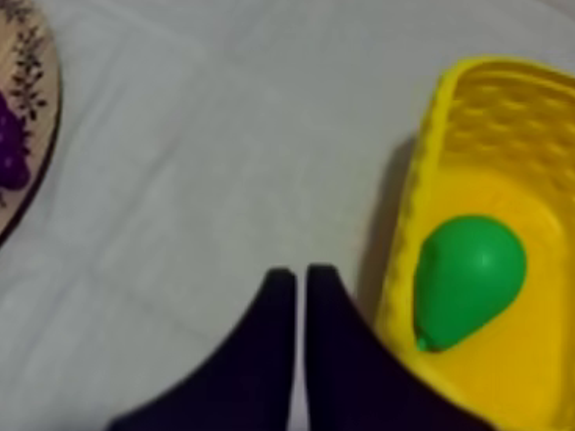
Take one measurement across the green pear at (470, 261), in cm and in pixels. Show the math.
Real size ≈ 6.8 cm
Edge pixels: (470, 215), (470, 334)
Size in the image = 334 − 215 = 119 px
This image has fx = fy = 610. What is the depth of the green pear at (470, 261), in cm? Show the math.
Depth = focal length × real size / size in the image = 610 × 6.8 / 119 = 34.9 cm
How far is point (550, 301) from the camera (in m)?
0.377
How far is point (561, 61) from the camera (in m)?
0.499
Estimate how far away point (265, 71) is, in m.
0.413
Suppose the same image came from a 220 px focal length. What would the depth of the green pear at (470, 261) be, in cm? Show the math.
Depth = focal length × real size / size in the image = 220 × 6.8 / 119 = 12.6 cm
